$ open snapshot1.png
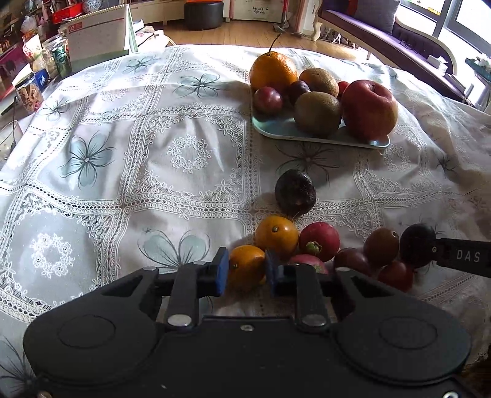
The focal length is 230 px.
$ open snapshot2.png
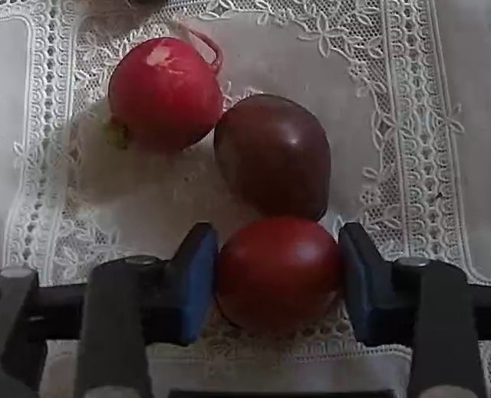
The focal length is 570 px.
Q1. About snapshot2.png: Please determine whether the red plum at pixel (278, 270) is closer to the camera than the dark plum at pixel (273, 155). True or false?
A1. True

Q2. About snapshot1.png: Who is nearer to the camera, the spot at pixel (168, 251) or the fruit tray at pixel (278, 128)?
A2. The spot at pixel (168, 251)

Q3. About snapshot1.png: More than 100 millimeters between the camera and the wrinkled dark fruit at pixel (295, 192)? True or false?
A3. True

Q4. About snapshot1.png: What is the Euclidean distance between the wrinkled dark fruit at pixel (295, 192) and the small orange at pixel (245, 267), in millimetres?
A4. 91 millimeters

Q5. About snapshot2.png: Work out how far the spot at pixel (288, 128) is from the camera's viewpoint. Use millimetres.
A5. 167 millimeters

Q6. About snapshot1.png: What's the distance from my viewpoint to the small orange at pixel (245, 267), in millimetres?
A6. 169 millimeters

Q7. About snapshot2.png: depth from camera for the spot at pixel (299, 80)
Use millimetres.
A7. 192 millimeters

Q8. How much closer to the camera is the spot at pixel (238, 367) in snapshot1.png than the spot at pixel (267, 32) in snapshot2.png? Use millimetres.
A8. 153 millimeters

